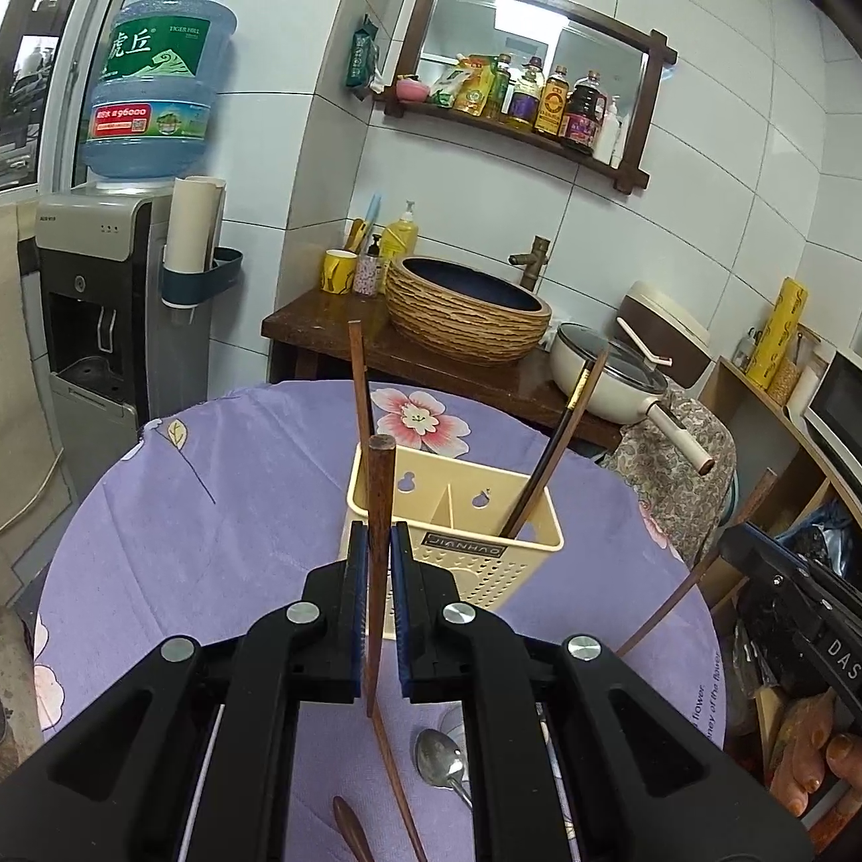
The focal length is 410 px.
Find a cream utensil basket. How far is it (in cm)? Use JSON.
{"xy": [483, 551], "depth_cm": 23.9}
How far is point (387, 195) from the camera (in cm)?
102.8
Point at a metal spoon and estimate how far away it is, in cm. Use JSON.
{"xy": [440, 760], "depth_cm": 22.1}
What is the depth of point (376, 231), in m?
1.075
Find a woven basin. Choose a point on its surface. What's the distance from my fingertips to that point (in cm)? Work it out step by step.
Where the fingertips would meet: at (376, 534), depth ≈ 13.1 cm
Woven basin: at (467, 312), depth ≈ 73.4 cm
Forward = object depth - fingertip depth = 73.4 - 13.1 = 60.3 cm
Right of the fingertips ≈ 17.0 cm
Down from the fingertips ≈ -25.2 cm
Straight-line distance = √(forward² + right² + down²) = √(60.3² + 17.0² + (-25.2)²) = 67.5 cm
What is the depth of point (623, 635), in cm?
34.1
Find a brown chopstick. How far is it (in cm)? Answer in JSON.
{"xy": [377, 504], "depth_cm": 11.3}
